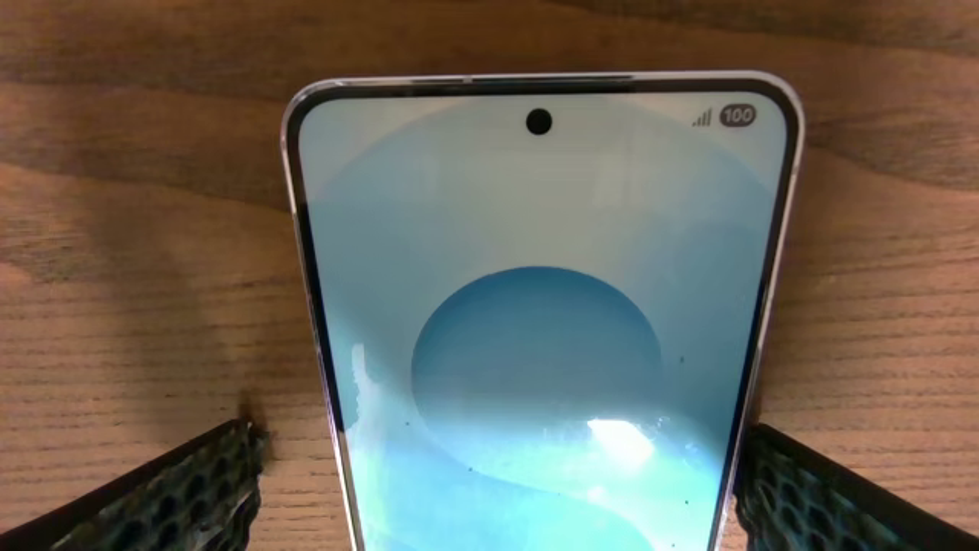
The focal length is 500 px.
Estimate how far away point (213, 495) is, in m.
0.085
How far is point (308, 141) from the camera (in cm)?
6.7
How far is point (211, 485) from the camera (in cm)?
8.5
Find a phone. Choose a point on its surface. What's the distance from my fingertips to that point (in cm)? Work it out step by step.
Where the fingertips would meet: pixel (487, 452), depth ≈ 9.5 cm
Phone: pixel (542, 213), depth ≈ 7.0 cm
Ahead = object depth - fingertip depth = 7.0 - 9.5 = -2.5 cm
Right of the fingertips ≈ 0.8 cm
Down from the fingertips ≈ -4.3 cm
Distance = sqrt(ahead^2 + right^2 + down^2) = sqrt((-2.5)^2 + 0.8^2 + (-4.3)^2) = 5.0 cm
